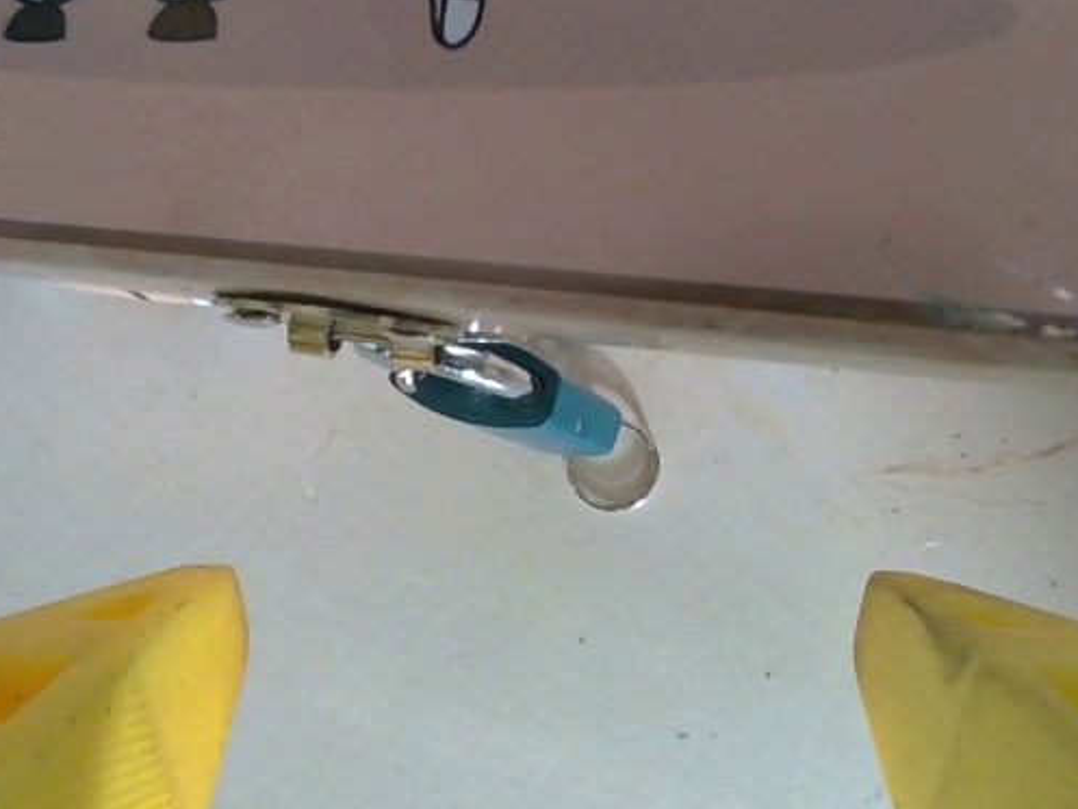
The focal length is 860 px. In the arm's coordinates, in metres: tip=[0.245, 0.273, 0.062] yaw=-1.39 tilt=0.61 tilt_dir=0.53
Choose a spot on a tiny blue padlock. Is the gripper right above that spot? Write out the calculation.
Tiny blue padlock: at (512, 400)
Going straight down, the gripper lands at: (621, 541)
Error right in the image: about -0.006 m
Error up in the image: about 0.022 m
Image right, in the arm's axes = (cos(yaw), sin(yaw)) = (cos(-1.39), sin(-1.39)) = (0.180, -0.984)
Image up, in the arm's axes = (-sin(yaw), cos(yaw)) = (0.984, 0.180)
Move = error right * image right + error up * image up = -0.006 * (0.180, -0.984) + 0.022 * (0.984, 0.180) = (0.021, 0.010) m
Goal = tip + move = (0.245, 0.273) + (0.021, 0.010) = (0.266, 0.283) m
Distance to move = sqrt(0.021^2 + 0.010^2) = 0.023 m
Lined up (within 0.02 m)? 0.023 >= 0.02, so no
